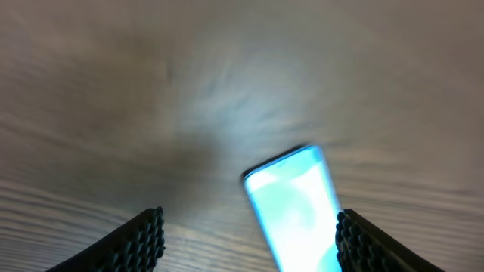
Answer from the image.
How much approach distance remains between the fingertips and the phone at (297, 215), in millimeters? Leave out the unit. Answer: 100
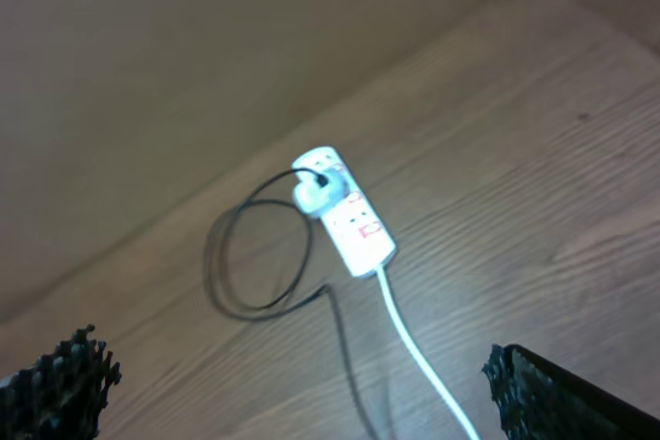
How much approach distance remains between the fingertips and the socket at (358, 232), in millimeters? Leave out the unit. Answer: 408
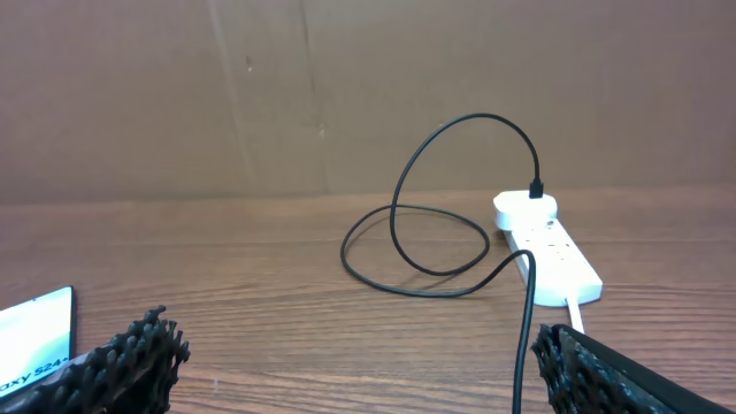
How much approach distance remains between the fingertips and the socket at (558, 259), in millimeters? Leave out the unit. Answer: 259
